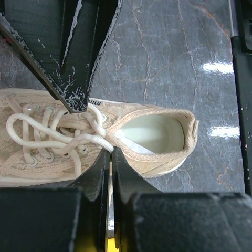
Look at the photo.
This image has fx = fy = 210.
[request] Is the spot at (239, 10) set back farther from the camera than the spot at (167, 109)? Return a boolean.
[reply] true
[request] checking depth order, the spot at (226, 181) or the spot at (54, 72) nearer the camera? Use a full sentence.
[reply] Of the spot at (54, 72) and the spot at (226, 181), the one nearer the lens is the spot at (54, 72).
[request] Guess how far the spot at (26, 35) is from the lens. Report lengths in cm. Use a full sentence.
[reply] The distance between the lens and the spot at (26, 35) is 9.9 cm.
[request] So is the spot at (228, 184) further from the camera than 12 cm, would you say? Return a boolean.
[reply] true
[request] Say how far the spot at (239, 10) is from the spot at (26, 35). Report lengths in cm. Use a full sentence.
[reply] The straight-line distance between the spot at (239, 10) and the spot at (26, 35) is 35.6 cm.
